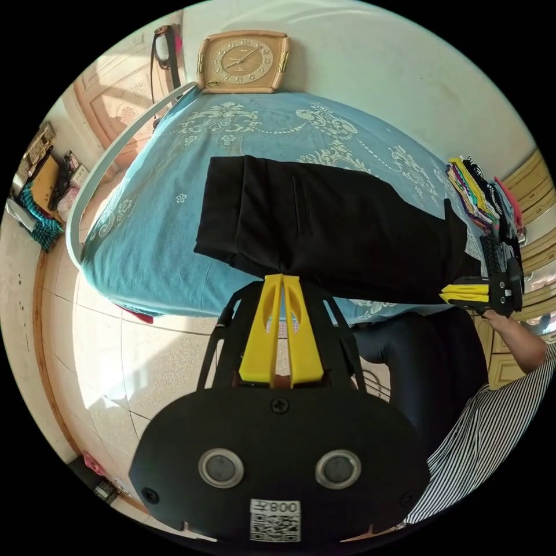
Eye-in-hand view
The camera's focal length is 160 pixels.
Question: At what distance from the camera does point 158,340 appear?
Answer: Estimated at 1147 mm.

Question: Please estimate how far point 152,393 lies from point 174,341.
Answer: Around 619 mm, point to point.

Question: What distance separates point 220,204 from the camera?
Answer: Maybe 338 mm.

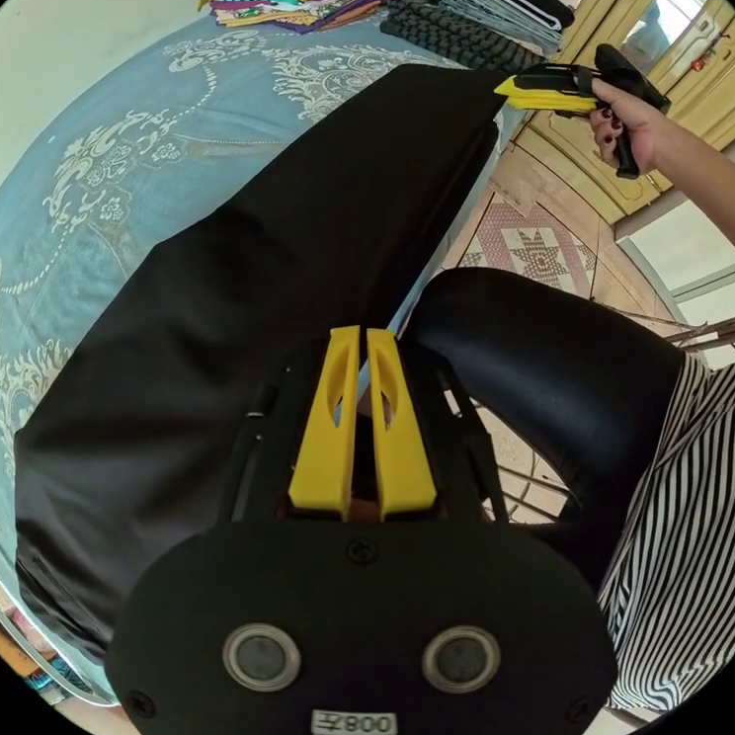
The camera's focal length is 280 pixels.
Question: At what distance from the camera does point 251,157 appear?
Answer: Estimated at 411 mm.

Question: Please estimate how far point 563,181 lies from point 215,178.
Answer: Around 2704 mm, point to point.

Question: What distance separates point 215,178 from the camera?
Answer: Maybe 395 mm.

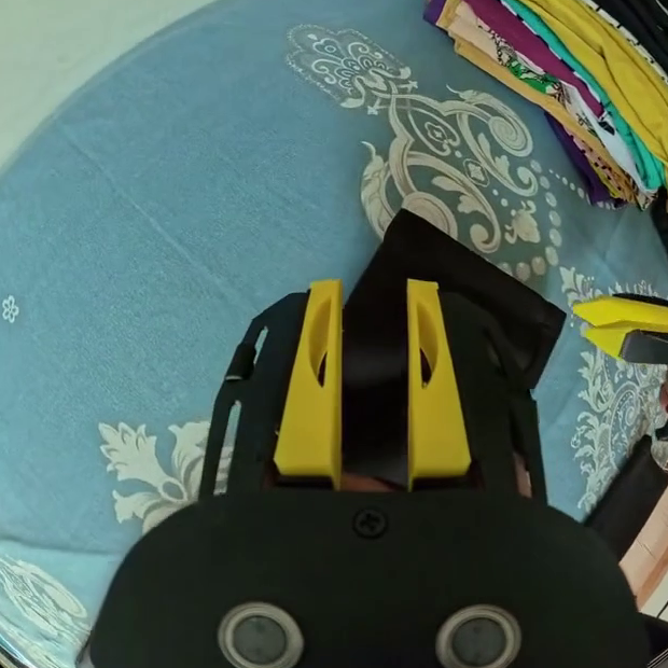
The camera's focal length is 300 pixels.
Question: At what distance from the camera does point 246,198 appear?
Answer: Estimated at 339 mm.

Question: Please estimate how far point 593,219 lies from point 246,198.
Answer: Around 621 mm, point to point.

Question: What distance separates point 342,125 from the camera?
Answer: Maybe 342 mm.

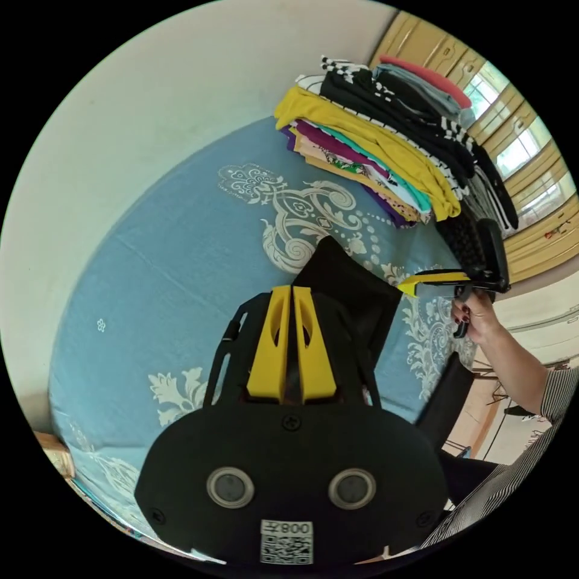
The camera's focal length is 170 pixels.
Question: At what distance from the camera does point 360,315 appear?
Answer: Estimated at 413 mm.

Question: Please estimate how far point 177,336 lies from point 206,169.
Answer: Around 464 mm, point to point.

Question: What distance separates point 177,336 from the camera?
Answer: Maybe 310 mm.

